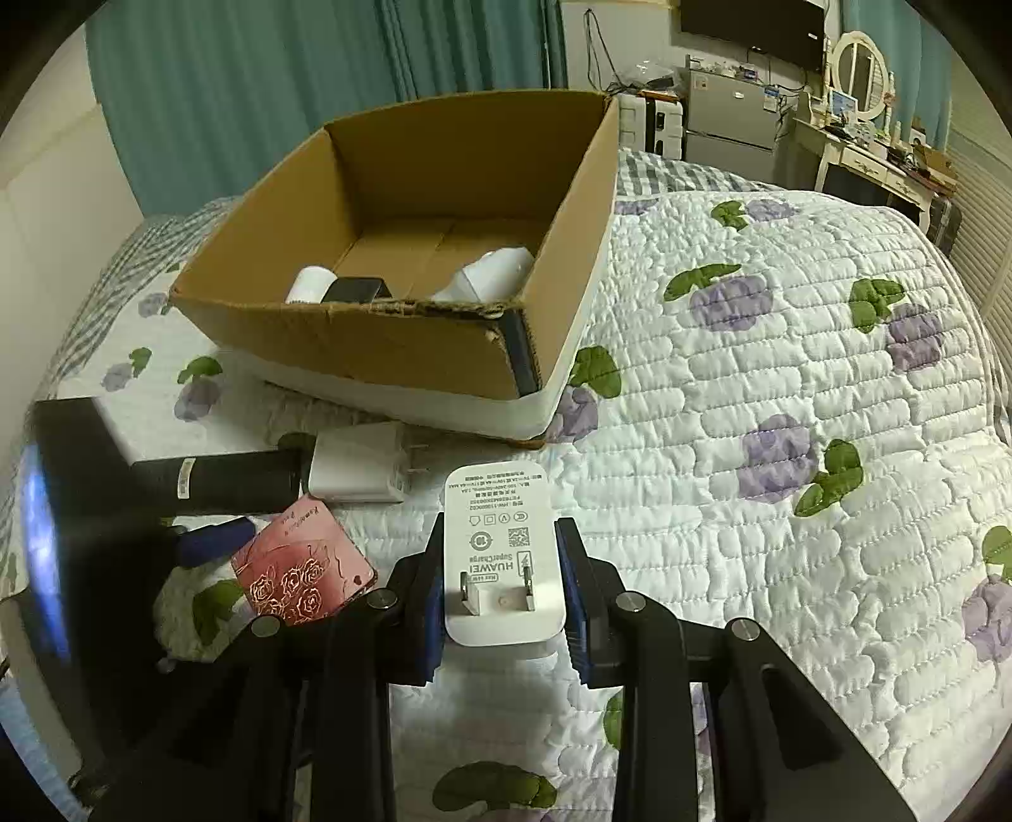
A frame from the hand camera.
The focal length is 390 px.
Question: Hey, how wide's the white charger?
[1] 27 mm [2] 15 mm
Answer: [1]

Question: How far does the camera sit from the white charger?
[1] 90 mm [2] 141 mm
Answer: [1]

